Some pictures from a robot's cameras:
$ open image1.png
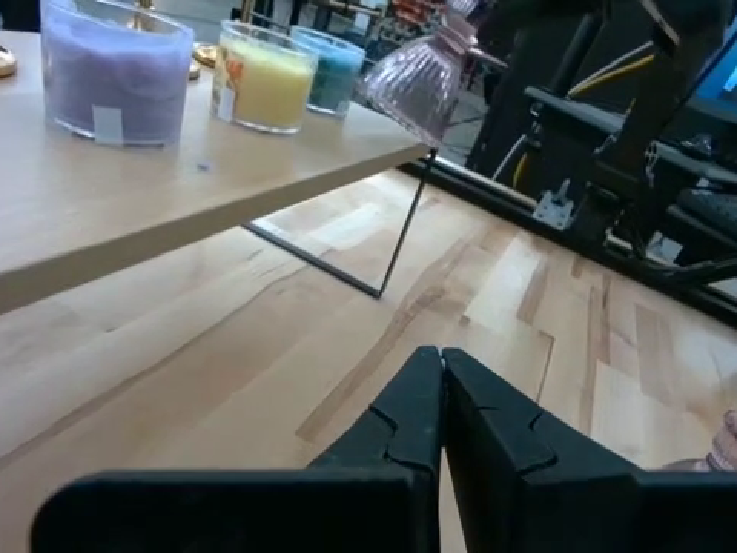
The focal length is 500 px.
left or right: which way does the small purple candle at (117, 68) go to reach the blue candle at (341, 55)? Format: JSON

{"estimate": "right"}

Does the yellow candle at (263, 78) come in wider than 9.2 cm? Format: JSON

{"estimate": false}

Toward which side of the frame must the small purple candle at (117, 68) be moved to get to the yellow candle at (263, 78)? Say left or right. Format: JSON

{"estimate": "right"}

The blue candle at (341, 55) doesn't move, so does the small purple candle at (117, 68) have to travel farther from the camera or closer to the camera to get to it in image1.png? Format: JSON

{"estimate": "farther"}

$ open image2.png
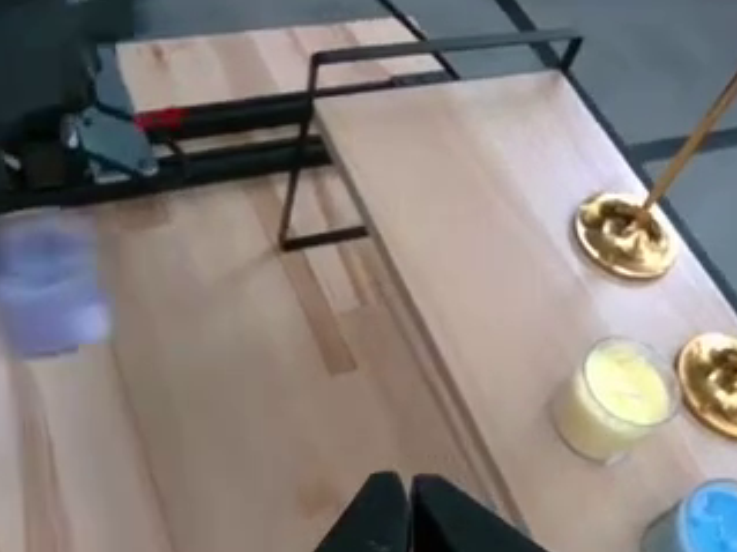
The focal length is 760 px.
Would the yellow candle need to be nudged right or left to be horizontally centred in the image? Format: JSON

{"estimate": "left"}

